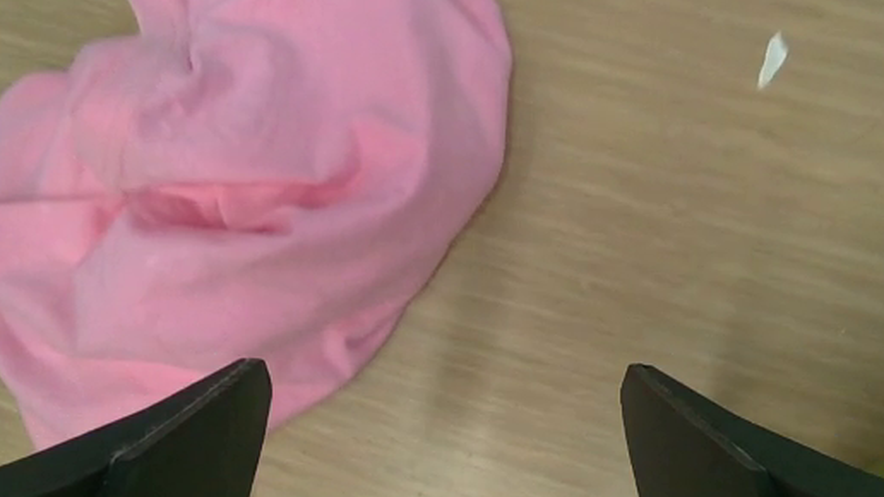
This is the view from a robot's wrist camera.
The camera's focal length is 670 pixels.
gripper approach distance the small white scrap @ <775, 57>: 23 centimeters
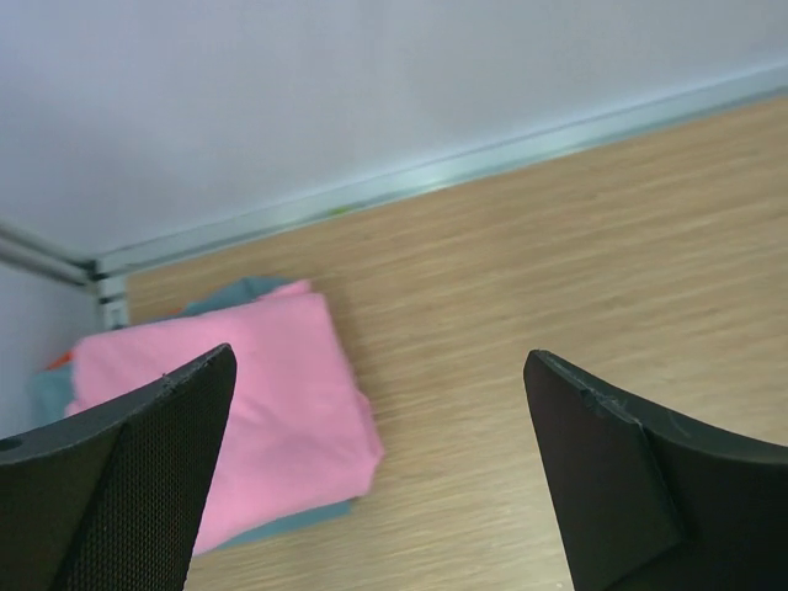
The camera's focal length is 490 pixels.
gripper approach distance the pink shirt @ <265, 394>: 11 centimeters
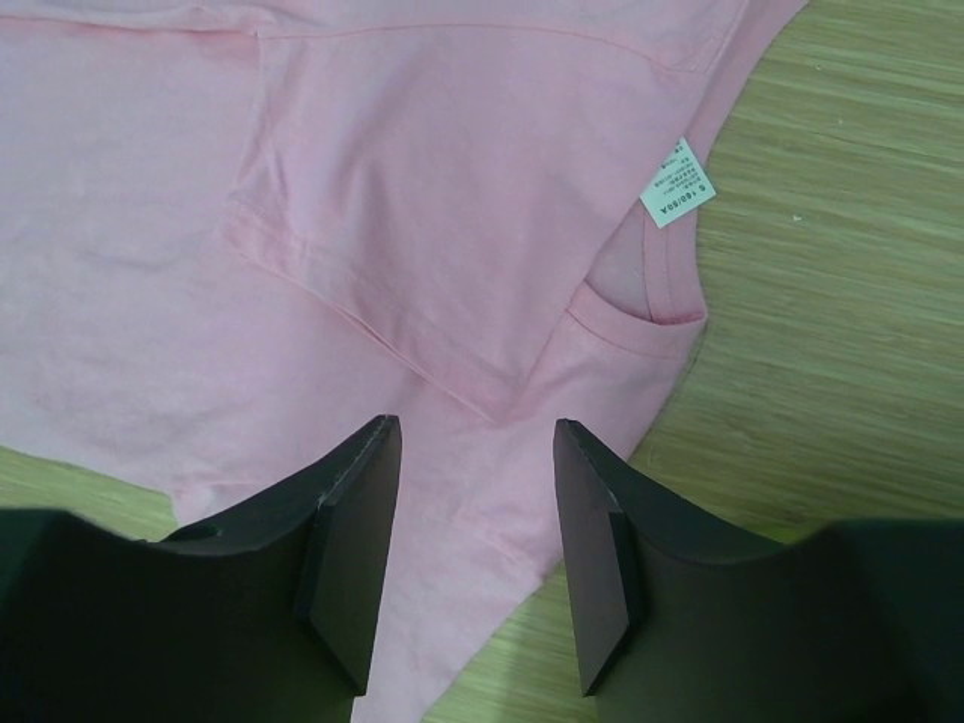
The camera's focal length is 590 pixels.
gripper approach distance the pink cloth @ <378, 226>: 16 centimeters
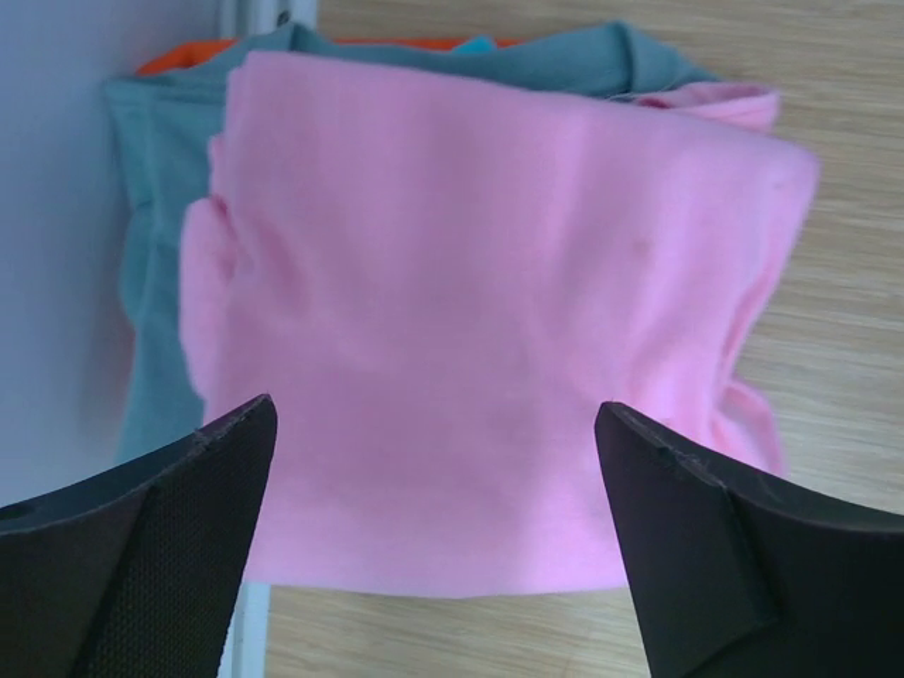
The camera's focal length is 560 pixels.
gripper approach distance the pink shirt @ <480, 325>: 5 centimeters
